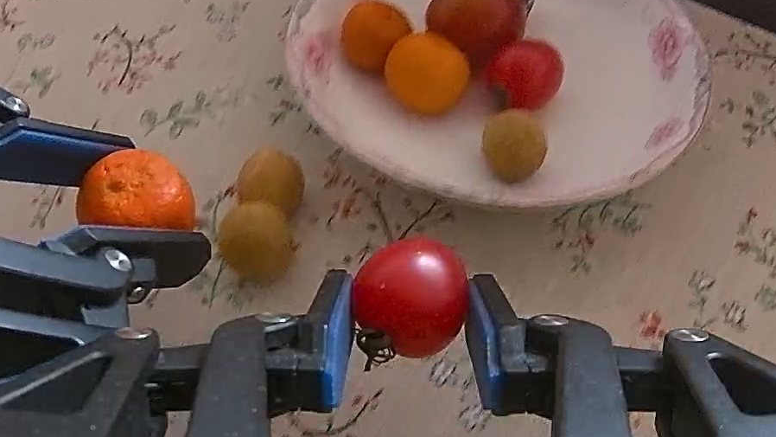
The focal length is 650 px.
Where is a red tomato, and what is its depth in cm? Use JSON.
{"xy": [411, 285], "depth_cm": 13.2}
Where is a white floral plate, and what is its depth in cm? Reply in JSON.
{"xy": [627, 106], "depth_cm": 27.0}
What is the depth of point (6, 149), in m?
0.147
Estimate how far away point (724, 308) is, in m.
0.214
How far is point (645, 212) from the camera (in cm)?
24.6
